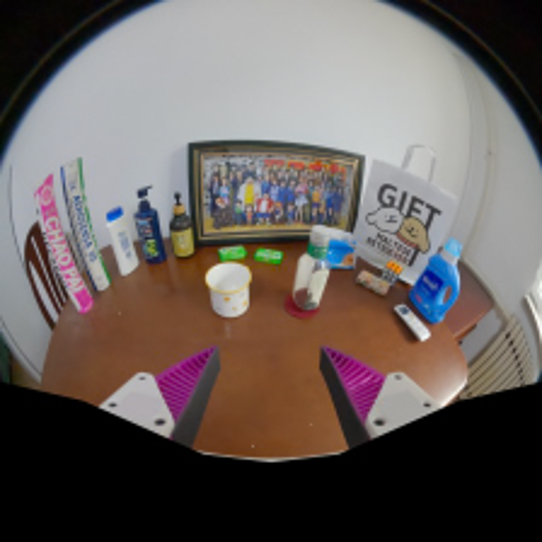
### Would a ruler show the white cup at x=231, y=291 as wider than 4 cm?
Yes.

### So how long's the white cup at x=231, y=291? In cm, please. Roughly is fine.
Best guess, 12 cm.

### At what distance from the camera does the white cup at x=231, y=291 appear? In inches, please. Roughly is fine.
It's roughly 16 in from the lens.

